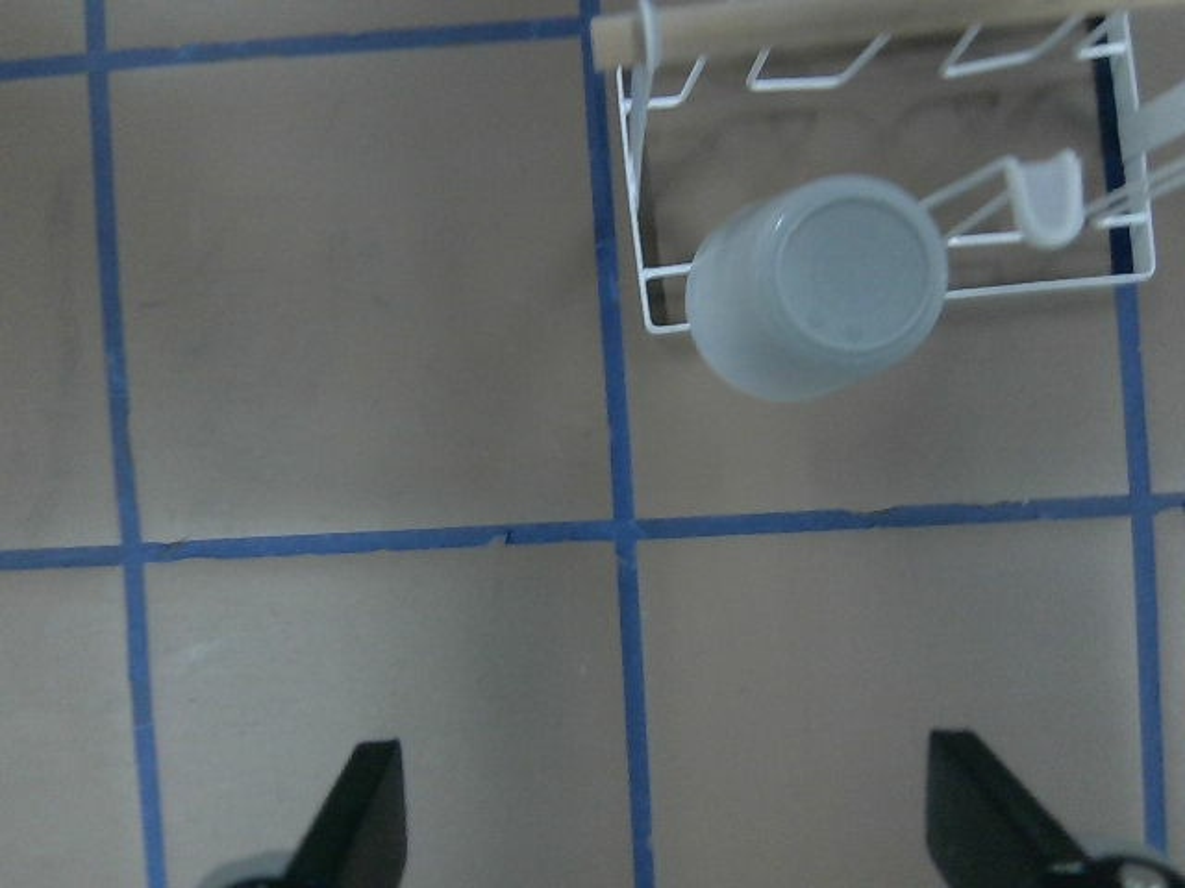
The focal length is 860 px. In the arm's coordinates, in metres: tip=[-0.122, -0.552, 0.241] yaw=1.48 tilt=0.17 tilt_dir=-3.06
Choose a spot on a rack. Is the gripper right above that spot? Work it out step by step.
Rack: pixel (639, 222)
Going straight down, the gripper lands at: (640, 595)
Offset right in the image ≈ 0.003 m
Offset up in the image ≈ 0.176 m
Image right, in the arm's axes = (cos(yaw), sin(yaw)) = (cos(1.48), sin(1.48)) = (0.091, 0.996)
Image up, in the arm's axes = (-sin(yaw), cos(yaw)) = (-0.996, 0.091)
Move = offset right × image right + offset up × image up = 0.003 × (0.091, 0.996) + 0.176 × (-0.996, 0.091) = (-0.175, 0.019) m
Goal = tip + move = (-0.122, -0.552) + (-0.175, 0.019) = (-0.297, -0.533) m
Distance to move = √((-0.175)² + 0.019²) = 0.176 m
Lined up (within 0.02 m)? 0.176 ≥ 0.02, so no
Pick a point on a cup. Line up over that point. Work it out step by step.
Cup: pixel (823, 285)
Going straight down, the gripper lands at: (640, 595)
Offset right in the image ≈ 0.053 m
Offset up in the image ≈ 0.108 m
Image right, in the arm's axes = (cos(yaw), sin(yaw)) = (cos(1.48), sin(1.48)) = (0.091, 0.996)
Image up, in the arm's axes = (-sin(yaw), cos(yaw)) = (-0.996, 0.091)
Move = offset right × image right + offset up × image up = 0.053 × (0.091, 0.996) + 0.108 × (-0.996, 0.091) = (-0.103, 0.063) m
Goal = tip + move = (-0.122, -0.552) + (-0.103, 0.063) = (-0.225, -0.489) m
Distance to move = √((-0.103)² + 0.063²) = 0.121 m
Already lined up (within 0.02 m)? 0.121 ≥ 0.02, so no
